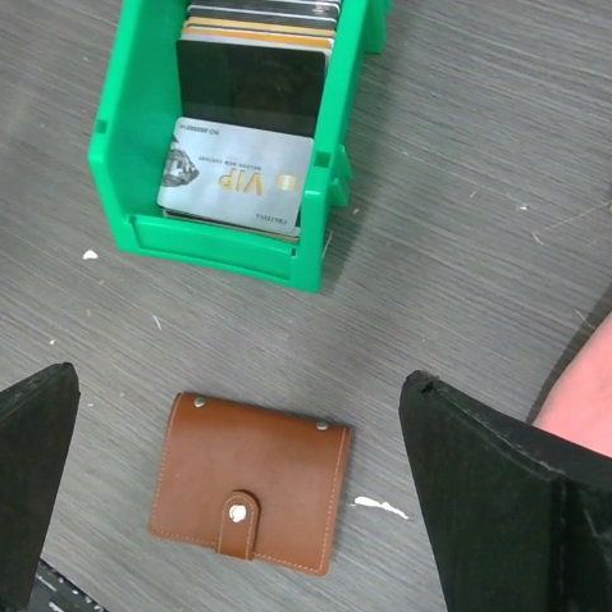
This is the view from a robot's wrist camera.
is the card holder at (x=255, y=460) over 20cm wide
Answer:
no
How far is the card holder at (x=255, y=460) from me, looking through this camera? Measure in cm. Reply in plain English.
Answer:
The depth of the card holder at (x=255, y=460) is 30.9cm.
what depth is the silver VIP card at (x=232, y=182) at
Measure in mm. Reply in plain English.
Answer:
From the lens, the silver VIP card at (x=232, y=182) is about 316mm away.
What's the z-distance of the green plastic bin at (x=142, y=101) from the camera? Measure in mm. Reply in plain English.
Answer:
In this image, the depth of the green plastic bin at (x=142, y=101) is roughly 289mm.
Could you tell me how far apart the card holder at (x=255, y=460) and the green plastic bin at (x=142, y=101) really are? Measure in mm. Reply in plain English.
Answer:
Taking depth into account, the card holder at (x=255, y=460) and the green plastic bin at (x=142, y=101) are 202mm apart.
